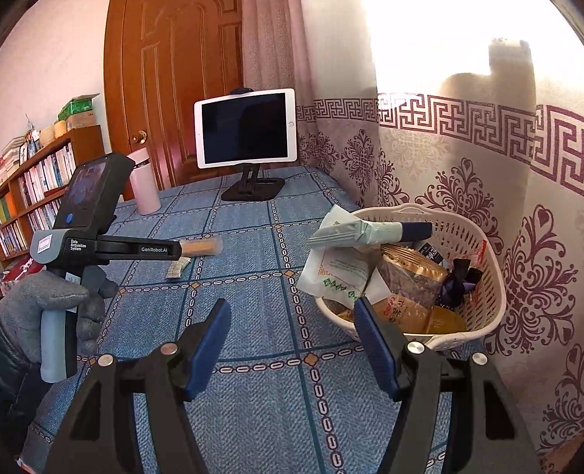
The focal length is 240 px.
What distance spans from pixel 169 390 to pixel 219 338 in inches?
1.63

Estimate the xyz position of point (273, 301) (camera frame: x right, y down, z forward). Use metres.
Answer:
(-0.021, 0.073, 0.258)

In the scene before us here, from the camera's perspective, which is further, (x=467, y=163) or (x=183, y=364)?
(x=467, y=163)

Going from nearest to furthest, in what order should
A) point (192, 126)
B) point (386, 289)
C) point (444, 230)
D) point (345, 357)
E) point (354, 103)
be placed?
1. point (386, 289)
2. point (345, 357)
3. point (444, 230)
4. point (354, 103)
5. point (192, 126)

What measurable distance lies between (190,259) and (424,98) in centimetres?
39.7

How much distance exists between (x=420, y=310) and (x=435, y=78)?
25.8cm

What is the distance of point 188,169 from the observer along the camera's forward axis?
1059 mm

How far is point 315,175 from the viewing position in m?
0.613

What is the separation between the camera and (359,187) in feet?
1.718

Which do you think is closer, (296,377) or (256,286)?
(296,377)

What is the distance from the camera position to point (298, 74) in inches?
21.97

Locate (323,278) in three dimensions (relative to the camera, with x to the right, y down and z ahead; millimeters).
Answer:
(24, 31, 172)

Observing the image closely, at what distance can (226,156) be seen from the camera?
0.500 metres

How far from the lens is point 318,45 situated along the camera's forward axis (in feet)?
1.319

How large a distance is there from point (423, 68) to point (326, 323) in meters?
0.318

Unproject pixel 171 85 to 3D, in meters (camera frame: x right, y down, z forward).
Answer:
(-0.576, -0.728, 0.842)

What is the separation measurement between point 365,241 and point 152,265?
32.9 centimetres

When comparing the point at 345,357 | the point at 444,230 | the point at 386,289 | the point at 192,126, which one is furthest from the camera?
the point at 192,126

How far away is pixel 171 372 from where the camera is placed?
61 mm

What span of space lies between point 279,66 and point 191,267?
2.126 ft

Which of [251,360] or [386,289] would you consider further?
[251,360]

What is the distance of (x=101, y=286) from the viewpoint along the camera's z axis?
160mm

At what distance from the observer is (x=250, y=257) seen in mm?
332
